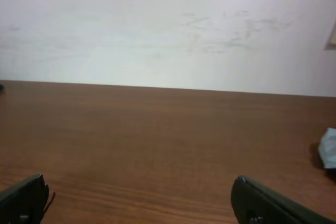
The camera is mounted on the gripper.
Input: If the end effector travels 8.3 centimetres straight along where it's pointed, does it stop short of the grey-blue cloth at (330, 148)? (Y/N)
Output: Y
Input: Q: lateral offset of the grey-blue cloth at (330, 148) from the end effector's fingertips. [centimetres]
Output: 31.4 centimetres to the right, approximately.
